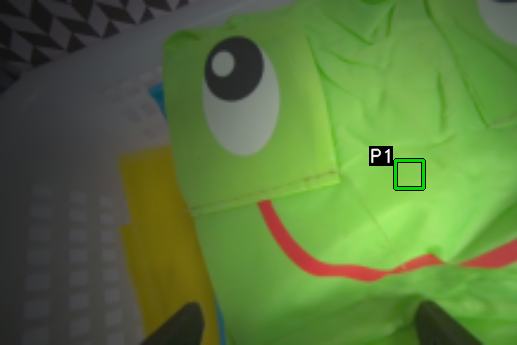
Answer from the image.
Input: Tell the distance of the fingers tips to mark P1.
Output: 7.5 centimeters
